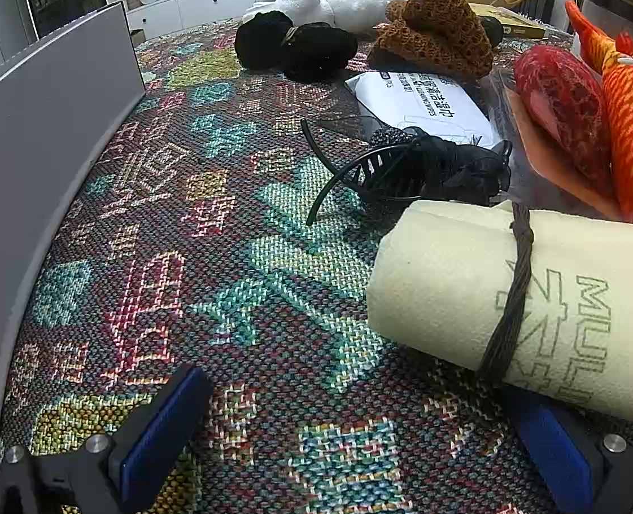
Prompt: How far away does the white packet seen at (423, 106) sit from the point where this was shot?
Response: 0.173 metres

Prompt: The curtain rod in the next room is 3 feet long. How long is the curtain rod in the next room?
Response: The curtain rod in the next room is 3 feet long.

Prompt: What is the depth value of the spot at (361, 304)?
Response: 0.128 metres

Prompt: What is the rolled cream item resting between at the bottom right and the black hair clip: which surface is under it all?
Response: a patterned woven fabric

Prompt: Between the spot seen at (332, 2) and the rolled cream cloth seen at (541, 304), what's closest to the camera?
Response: the rolled cream cloth

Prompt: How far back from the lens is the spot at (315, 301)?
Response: 0.130 metres

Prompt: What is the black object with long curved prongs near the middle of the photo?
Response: a hair claw clip

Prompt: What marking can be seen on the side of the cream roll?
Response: It has green outlined lettering printed on it.

